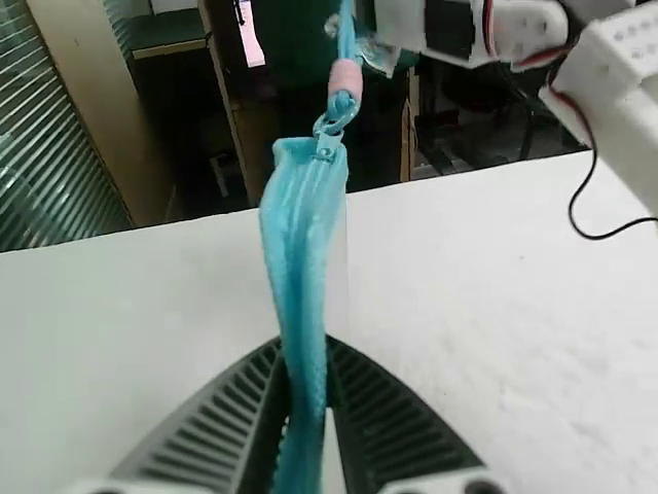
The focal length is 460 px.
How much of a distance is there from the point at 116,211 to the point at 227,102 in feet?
1.429

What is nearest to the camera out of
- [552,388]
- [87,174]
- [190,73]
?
[552,388]

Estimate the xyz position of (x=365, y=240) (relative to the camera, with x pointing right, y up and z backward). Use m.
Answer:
(0.042, 0.010, -0.555)

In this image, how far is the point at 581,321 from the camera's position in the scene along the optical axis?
421mm

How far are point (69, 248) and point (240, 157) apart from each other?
0.864 m

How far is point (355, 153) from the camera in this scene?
1220mm

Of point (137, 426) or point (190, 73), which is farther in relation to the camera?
point (190, 73)

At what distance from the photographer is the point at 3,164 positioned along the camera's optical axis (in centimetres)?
86.0

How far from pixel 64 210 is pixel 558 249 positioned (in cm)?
98.1

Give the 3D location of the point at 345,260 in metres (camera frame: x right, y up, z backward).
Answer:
(0.018, -0.014, -0.527)

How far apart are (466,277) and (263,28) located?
0.841 meters

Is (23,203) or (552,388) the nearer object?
(552,388)

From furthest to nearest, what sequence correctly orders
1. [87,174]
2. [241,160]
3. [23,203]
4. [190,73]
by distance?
[190,73] > [241,160] > [87,174] > [23,203]

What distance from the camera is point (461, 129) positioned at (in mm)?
2483

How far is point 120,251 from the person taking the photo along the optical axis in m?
0.589

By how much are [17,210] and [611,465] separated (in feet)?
3.227

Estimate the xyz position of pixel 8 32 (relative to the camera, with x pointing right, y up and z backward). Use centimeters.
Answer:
(-65.9, 44.3, -94.4)

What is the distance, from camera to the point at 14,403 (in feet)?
1.329

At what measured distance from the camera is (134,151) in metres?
1.494

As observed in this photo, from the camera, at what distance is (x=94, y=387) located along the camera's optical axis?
1.354ft

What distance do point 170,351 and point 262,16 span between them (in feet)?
2.851

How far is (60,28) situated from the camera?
45.11 inches

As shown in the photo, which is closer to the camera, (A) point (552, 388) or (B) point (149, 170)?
(A) point (552, 388)
